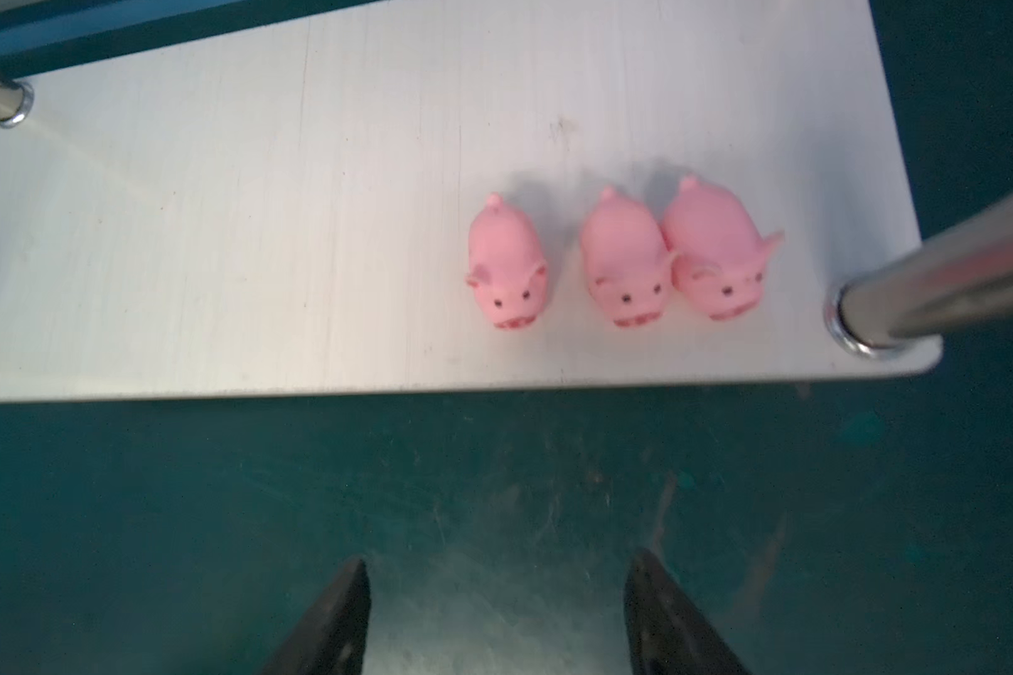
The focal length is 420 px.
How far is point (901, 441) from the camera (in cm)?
20.3
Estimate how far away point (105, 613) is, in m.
0.27
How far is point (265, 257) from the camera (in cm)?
21.3
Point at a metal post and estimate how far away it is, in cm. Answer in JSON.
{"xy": [937, 290], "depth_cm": 12.0}
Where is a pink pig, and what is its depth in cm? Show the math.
Location: (711, 232)
Opposite edges: (662, 224), (762, 276)
Size in the image = √((762 − 662)² + (276 − 224)²) = 113 px
Actual size ≈ 3.9 cm
Depth = focal length × actual size / size in the image = 420 × 3.9 / 113 = 14.5 cm
